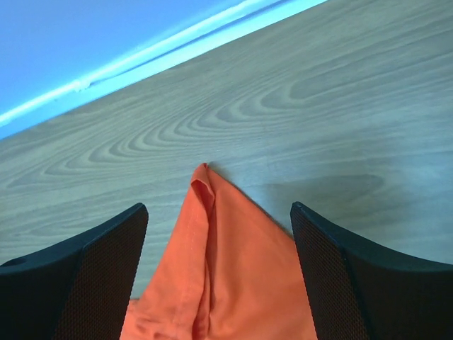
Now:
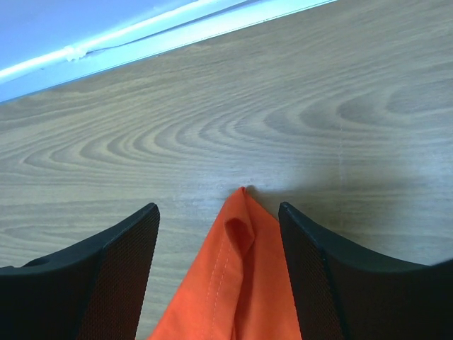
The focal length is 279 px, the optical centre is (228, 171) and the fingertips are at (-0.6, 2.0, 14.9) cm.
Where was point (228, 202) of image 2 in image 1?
[194, 173]
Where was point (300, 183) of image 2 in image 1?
[242, 155]
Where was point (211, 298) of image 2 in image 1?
[189, 246]
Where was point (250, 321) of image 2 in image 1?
[217, 259]
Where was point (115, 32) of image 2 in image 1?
[110, 66]
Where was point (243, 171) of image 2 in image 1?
[204, 153]
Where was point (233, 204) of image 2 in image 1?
[197, 174]
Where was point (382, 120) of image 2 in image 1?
[288, 105]
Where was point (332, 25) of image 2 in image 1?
[252, 47]
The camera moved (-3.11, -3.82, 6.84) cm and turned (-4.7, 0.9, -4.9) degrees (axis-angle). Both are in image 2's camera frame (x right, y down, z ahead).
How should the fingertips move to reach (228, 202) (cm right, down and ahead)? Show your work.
Same point in image 1: (194, 173)
Lens distortion: small
Corrected for the turn = (194, 173) rotated by (4.7, -0.9, 4.9) degrees = (190, 147)
Disparity in y = 147 - 202 = -55 px
Pixels from centre = 147 - 171 = -24 px
Depth = (focal length · move down - pixels from centre · move ahead) / disparity = (279 · (-3.82) - (-24) · 6.84) / (-55) = (-1065.78 - (-164.16)) / (-55) = -901.62 / (-55) = 16.4 cm
Right of the camera = (x - centre x) · depth / focal length = (228 - 228) · 16.4 / 279 = 0.0 cm
Down from the camera = (y - centre y) · depth / focal length = (202 - 171) · 16.4 / 279 = 1.8 cm
Offset = (right, down, depth) - fingertips = (0.0, 1.8, 16.4) - (-0.6, 2.0, 14.9) = (0.6, -0.2, 1.5) cm
Between the fingers? maybe
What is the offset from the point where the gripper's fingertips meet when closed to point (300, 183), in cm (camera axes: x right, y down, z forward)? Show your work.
Same point in image 1: (242, 155)
Lens distortion: small
Corrected for the turn = (242, 155) rotated by (4.7, -0.9, 4.9) degrees = (240, 133)
Disparity in x = 240 - 300 = -60 px
Pixels from centre = 240 - 228 = 12 px
Depth = (focal length · move right - pixels from centre · move ahead) / disparity = (279 · (-3.11) - 12 · 6.84) / (-60) = (-867.69 - 82.08) / (-60) = -949.77 / (-60) = 15.8 cm
Right of the camera = (x - centre x) · depth / focal length = (300 - 228) · 15.8 / 279 = 4.1 cm
Down from the camera = (y - centre y) · depth / focal length = (183 - 171) · 15.8 / 279 = 0.7 cm
Offset = (right, down, depth) - fingertips = (4.1, 0.7, 15.8) - (-0.6, 2.0, 14.9) = (4.7, -1.3, 0.9) cm
Between the fingers? no
